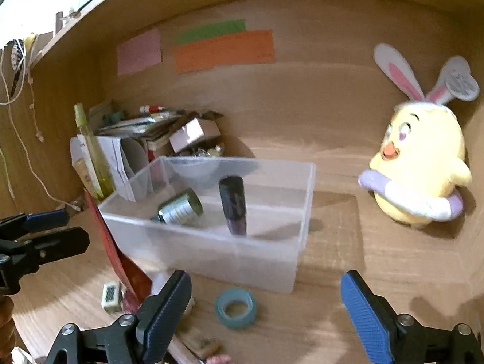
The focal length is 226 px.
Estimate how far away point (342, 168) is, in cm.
40.6
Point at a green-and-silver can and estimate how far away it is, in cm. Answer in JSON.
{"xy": [181, 209], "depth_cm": 28.8}
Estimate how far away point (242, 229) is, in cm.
25.9
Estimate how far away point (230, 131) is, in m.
0.42
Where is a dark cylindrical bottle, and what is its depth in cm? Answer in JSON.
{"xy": [233, 207], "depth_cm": 23.4}
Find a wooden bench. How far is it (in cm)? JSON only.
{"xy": [402, 277], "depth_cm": 22.1}
